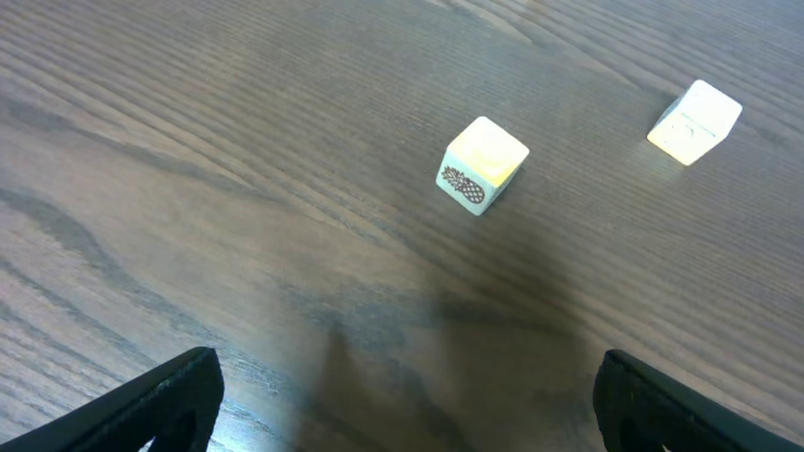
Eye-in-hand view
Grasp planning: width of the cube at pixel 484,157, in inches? My estimate is 1.2 inches.
